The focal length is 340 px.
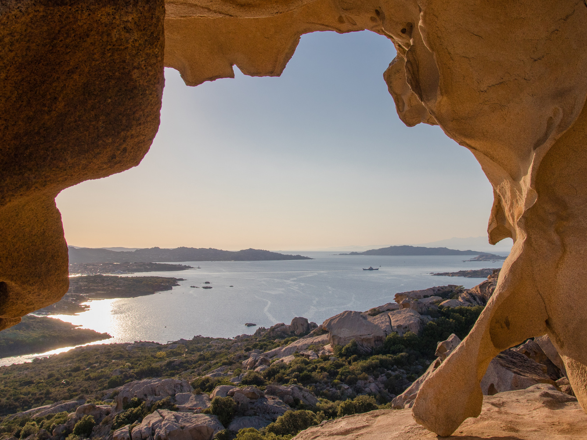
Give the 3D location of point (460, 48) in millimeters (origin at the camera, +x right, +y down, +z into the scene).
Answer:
(1695, -1728, 3338)

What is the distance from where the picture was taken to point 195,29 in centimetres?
491

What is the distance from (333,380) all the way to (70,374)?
56.0 ft

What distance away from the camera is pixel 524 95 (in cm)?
319

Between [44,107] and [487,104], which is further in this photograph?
[487,104]

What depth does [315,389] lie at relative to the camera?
1261cm

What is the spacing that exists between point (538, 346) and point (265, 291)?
5215 cm

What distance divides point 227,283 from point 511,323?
71.9m

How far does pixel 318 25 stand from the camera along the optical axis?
4891 millimetres

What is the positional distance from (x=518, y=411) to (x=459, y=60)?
13.2ft

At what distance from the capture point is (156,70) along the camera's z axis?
196cm

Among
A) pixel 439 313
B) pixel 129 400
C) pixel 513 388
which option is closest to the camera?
pixel 513 388

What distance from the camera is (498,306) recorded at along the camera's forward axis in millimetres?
3208

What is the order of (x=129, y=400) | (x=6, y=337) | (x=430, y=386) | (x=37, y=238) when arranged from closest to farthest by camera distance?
1. (x=37, y=238)
2. (x=430, y=386)
3. (x=129, y=400)
4. (x=6, y=337)

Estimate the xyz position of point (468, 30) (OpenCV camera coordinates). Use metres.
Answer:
(1.75, -1.88, 3.28)

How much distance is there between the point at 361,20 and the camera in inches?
180

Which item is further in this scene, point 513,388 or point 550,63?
point 513,388

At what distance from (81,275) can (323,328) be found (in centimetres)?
6934

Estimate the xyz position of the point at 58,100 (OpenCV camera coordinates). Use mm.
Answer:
(-1208, -617, 1835)

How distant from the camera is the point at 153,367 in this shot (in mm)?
19376

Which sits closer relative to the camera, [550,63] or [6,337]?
[550,63]

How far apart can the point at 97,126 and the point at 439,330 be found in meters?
17.7

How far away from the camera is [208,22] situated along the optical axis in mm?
4897
